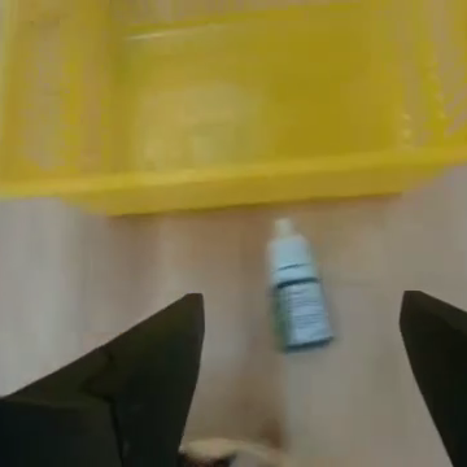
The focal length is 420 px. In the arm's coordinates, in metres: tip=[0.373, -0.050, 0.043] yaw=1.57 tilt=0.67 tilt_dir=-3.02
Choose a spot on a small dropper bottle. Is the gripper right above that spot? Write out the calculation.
Small dropper bottle: at (299, 288)
Spot straight below the gripper: (310, 329)
Error right in the picture ≈ -0.004 m
Error up in the picture ≈ 0.015 m
Picture right, in the arm's axes = (cos(yaw), sin(yaw)) = (cos(1.57), sin(1.57)) = (0.001, 1.000)
Picture up, in the arm's axes = (-sin(yaw), cos(yaw)) = (-1.000, 0.001)
Move = error right * picture right + error up * picture up = -0.004 * (0.001, 1.000) + 0.015 * (-1.000, 0.001) = (-0.015, -0.004) m
Target = tip + move = (0.373, -0.050) + (-0.015, -0.004) = (0.358, -0.054) m
Length of the move = sqrt((-0.015)^2 + (-0.004)^2) = 0.016 m
Lined up (within 0.02 m)? 0.016 < 0.02, so yes
